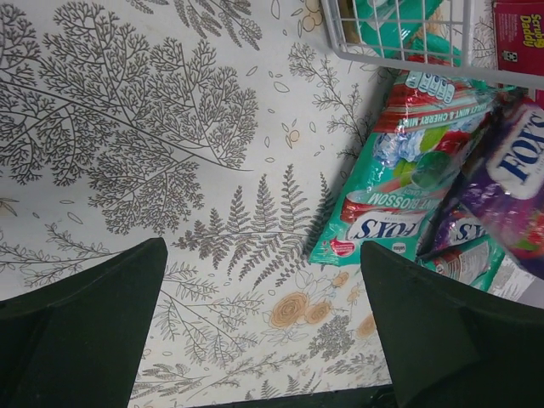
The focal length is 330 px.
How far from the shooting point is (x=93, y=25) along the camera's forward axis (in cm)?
13.3

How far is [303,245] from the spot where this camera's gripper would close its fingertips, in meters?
0.12

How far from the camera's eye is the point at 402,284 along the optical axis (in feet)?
0.35

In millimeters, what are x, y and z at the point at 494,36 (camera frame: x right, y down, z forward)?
(179, -133, 258)

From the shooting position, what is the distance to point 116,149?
159mm

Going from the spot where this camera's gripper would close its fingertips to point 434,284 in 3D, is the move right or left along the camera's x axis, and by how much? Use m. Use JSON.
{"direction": "right", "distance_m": 0.049}

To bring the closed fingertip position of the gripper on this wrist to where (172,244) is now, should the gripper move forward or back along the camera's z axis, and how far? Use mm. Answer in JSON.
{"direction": "forward", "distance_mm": 51}

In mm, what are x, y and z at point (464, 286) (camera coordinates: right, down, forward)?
(56, 22, 93)

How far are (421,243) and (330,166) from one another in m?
0.18

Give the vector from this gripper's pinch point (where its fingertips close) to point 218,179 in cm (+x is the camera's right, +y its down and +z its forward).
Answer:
(-2.6, -3.4, 4.6)

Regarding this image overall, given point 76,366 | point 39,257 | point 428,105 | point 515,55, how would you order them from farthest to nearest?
point 515,55 > point 428,105 > point 39,257 > point 76,366

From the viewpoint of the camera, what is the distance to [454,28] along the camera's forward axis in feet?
0.76

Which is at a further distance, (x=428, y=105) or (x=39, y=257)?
(x=428, y=105)

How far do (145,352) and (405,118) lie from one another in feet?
0.77

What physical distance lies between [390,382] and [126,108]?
559 mm

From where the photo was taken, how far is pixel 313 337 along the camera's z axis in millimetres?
336

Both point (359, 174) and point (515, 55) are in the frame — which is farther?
point (515, 55)

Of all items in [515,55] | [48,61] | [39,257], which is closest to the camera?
[48,61]

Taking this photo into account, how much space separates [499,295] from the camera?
603 millimetres

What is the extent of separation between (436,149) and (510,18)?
11.0cm

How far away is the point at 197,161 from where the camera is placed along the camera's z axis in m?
0.18

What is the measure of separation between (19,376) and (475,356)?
0.09 meters

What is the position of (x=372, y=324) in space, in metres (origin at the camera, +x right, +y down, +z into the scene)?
(0.126, 0.138, 0.391)

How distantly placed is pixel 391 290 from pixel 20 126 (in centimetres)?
16.0

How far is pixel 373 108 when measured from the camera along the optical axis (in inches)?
9.03

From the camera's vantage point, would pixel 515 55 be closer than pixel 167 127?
No

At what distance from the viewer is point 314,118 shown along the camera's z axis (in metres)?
0.21
